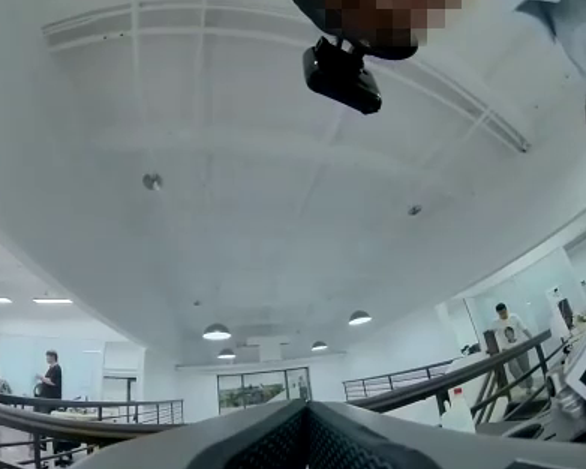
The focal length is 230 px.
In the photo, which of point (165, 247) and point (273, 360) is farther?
point (273, 360)

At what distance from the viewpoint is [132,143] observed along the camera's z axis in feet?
7.476

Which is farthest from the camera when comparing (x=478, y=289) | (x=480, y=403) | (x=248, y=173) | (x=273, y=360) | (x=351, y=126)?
(x=273, y=360)

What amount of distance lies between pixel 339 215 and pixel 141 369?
5004 millimetres

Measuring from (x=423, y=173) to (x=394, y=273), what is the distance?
2.772 metres

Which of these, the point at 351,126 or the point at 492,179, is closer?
the point at 351,126

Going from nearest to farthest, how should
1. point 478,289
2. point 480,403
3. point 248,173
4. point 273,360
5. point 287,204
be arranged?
point 480,403 < point 248,173 < point 287,204 < point 478,289 < point 273,360

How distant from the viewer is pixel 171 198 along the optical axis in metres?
2.986

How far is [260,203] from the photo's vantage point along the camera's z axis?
3.309 meters

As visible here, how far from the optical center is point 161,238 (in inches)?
138.55

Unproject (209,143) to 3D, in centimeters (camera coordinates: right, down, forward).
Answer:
(-93.9, -105.0, 250.8)

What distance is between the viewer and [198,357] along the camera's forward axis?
19.042 ft

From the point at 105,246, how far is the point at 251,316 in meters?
4.245

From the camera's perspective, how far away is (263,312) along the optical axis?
19.236 feet

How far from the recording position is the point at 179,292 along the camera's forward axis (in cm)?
464.2

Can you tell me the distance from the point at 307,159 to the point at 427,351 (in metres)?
4.772

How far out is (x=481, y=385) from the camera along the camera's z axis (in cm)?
217.7

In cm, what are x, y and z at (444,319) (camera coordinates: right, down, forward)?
(339.4, 178.9, 415.1)

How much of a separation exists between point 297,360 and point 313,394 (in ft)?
3.933

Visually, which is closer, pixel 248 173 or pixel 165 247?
pixel 248 173

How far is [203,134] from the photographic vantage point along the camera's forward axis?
241.5 centimetres

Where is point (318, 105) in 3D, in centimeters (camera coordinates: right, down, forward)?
(24.8, -137.7, 232.6)

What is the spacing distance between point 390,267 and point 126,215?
521.6cm
